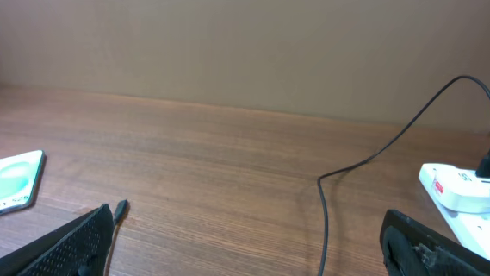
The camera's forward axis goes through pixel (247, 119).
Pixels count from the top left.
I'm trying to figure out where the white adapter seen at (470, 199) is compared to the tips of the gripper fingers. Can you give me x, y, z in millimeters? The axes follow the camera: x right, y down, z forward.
(247, 53, 211)
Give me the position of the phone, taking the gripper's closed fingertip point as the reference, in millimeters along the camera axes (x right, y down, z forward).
(-330, 63, 287)
